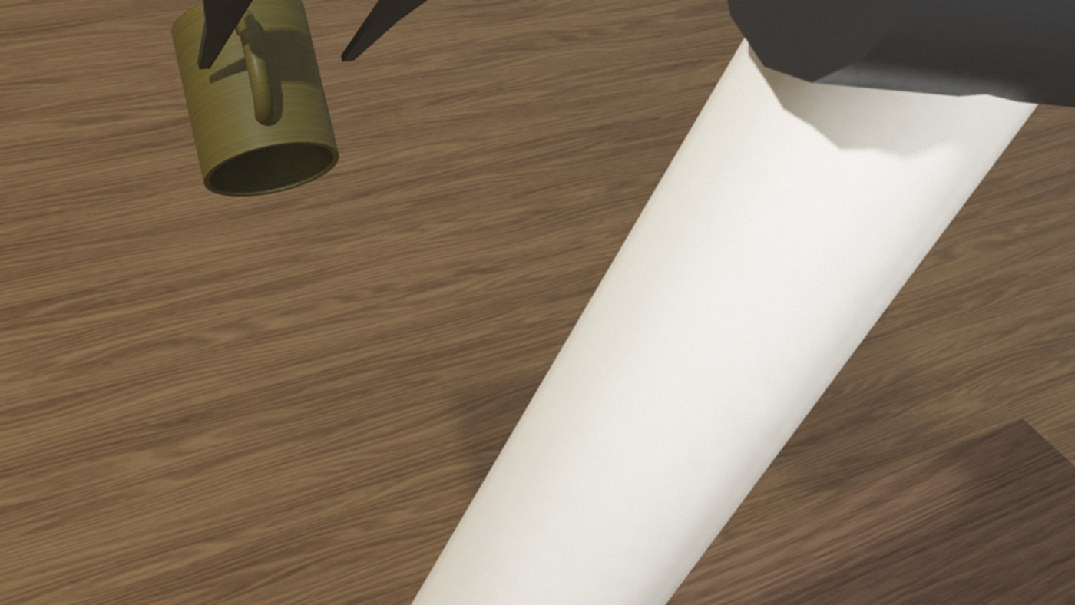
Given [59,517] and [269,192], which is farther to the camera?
[59,517]

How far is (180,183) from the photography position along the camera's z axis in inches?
104.61

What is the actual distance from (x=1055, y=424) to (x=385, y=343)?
99.4 centimetres

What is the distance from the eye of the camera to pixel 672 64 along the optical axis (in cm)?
333.4

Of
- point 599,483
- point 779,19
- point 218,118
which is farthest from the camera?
point 218,118

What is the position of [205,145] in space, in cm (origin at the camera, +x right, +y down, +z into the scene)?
(-17.7, -8.4, 108.4)

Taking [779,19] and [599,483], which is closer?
[779,19]

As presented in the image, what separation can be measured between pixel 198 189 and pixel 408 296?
0.31 m

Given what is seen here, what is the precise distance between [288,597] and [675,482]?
1.54 m

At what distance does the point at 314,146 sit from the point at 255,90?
9.2 centimetres

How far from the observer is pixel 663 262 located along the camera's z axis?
0.63 m

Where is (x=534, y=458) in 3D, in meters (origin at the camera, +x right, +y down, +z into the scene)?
(-0.001, 0.054, 0.702)

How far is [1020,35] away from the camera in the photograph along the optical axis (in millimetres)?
514

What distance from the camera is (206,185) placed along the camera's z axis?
110.1cm

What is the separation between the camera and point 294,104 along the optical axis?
108.0 centimetres

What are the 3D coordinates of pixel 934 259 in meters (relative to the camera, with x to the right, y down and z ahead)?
(0.609, -0.065, 3.124)

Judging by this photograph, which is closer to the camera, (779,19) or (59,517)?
(779,19)

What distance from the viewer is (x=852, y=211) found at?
58.0 centimetres

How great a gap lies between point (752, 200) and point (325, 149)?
56.3 centimetres

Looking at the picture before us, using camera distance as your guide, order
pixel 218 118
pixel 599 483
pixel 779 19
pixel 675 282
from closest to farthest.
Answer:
pixel 779 19, pixel 675 282, pixel 599 483, pixel 218 118

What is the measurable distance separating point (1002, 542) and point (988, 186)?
7.042ft

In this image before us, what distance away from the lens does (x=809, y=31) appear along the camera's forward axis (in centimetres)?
52.8

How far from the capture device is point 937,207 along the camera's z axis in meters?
0.59
